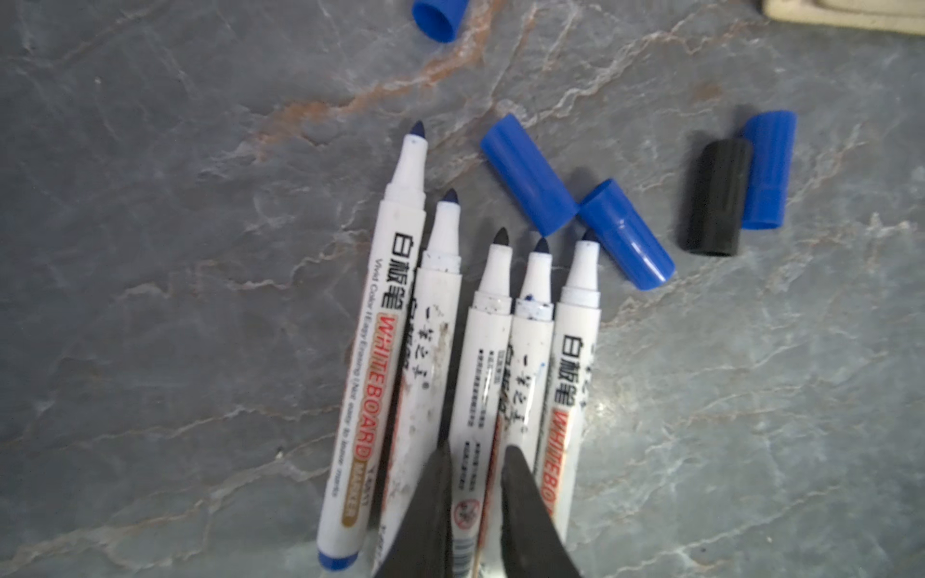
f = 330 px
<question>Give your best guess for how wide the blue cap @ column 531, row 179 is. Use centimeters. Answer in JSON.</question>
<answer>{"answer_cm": 1.3}</answer>
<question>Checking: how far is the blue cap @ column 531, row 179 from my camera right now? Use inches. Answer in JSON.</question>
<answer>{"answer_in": 3.8}</answer>
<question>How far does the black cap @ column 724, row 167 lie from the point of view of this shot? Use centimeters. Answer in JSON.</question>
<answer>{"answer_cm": 10.3}</answer>
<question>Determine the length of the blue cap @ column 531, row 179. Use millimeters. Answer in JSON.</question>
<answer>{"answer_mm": 34}</answer>
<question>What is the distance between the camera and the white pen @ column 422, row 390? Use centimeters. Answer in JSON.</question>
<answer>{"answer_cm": 9.6}</answer>
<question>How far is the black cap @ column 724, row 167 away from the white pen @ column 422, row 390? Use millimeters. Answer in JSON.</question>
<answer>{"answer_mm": 114}</answer>
